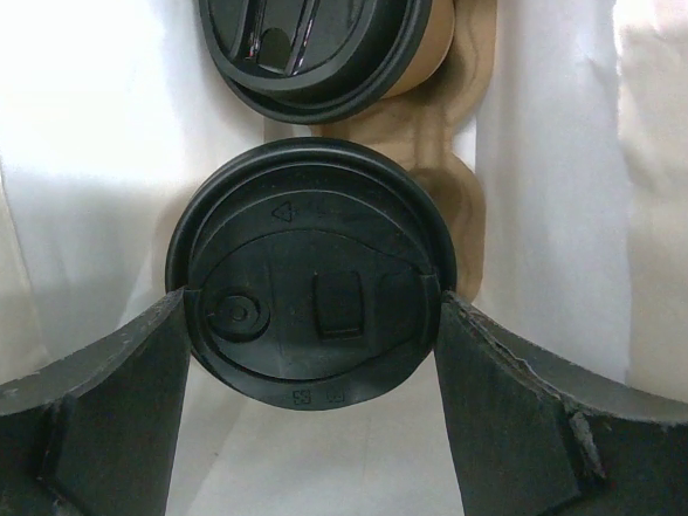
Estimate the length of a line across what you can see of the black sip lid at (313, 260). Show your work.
Physical size: about 7.6 cm
Edges: (261, 399), (357, 145)
Size in the image = sqrt((357 - 261)^2 + (399 - 145)^2) = 272 px
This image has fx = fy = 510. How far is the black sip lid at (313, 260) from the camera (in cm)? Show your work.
Depth = focal length * physical size / size in the image = 510 * 7.6 / 272 = 14.2 cm
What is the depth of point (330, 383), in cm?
14.4
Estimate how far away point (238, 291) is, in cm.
13.7
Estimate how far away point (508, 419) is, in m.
0.090
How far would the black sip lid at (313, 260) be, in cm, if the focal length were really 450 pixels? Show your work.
Depth = focal length * physical size / size in the image = 450 * 7.6 / 272 = 12.6 cm
